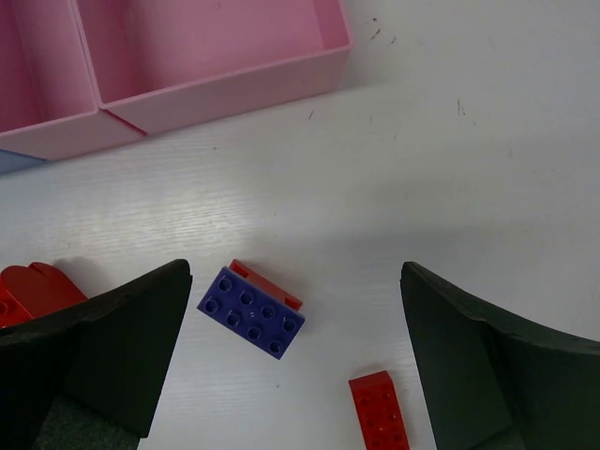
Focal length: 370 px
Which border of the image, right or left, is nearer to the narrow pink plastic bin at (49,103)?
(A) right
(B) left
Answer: B
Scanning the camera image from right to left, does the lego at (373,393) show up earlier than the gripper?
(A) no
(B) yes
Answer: B
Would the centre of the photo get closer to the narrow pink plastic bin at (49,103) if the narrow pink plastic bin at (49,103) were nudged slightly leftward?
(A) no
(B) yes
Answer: A
